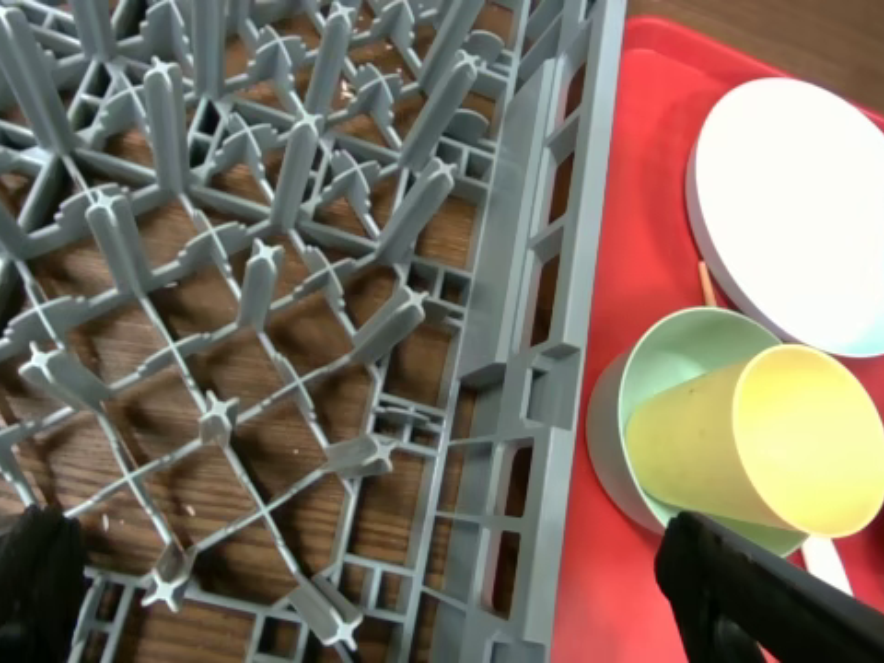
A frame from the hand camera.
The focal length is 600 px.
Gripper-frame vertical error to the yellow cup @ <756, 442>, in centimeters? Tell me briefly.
The gripper should go 7cm down.
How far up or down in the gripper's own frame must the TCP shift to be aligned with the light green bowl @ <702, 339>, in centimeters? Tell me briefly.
You'd move 7cm down.
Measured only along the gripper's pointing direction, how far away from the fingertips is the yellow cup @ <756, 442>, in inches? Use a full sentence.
In the gripper's forward direction, the gap from the tips to the yellow cup @ <756, 442> measures 5in.
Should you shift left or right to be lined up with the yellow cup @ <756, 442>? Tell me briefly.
The yellow cup @ <756, 442> lies to the gripper's right.
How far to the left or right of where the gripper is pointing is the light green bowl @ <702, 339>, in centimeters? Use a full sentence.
The side offset from the fingertips to the light green bowl @ <702, 339> works out to 17cm right.
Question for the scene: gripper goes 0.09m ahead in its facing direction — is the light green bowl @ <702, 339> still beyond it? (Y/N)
Y
